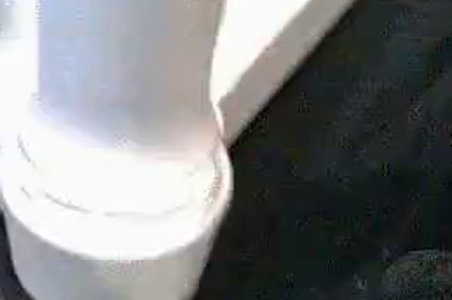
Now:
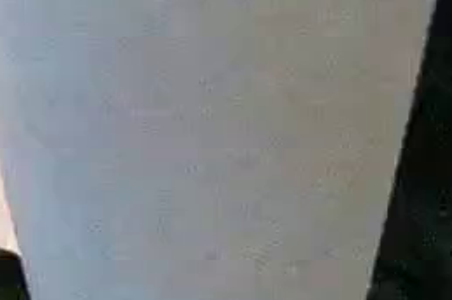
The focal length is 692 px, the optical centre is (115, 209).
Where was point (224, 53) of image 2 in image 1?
out of view
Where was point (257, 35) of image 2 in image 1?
out of view
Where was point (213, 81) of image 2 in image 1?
out of view
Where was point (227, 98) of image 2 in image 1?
out of view
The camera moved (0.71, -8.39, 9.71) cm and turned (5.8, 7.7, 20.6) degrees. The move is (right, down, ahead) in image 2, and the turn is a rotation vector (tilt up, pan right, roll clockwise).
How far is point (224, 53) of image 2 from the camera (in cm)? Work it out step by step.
In image 1: out of view, so can't triangulate
Estimated depth: about 5.0 cm
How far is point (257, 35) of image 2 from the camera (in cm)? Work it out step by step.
In image 1: out of view, so can't triangulate
Estimated depth: about 5.0 cm
